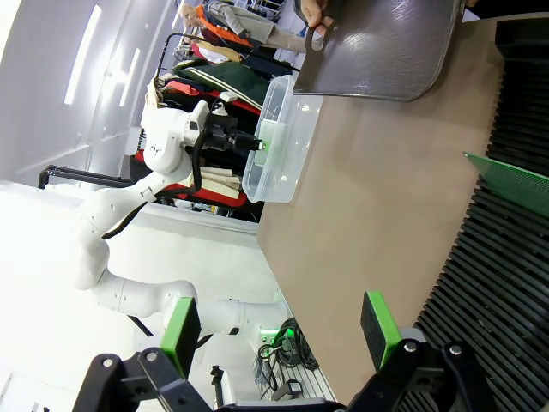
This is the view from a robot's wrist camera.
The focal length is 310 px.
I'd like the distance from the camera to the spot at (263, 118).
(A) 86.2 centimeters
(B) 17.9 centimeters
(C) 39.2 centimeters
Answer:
(A)
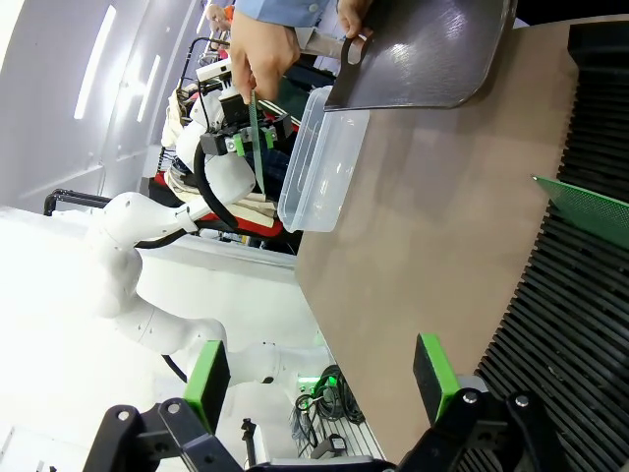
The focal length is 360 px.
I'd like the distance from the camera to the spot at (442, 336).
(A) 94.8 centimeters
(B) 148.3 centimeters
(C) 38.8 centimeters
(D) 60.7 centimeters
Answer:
(C)
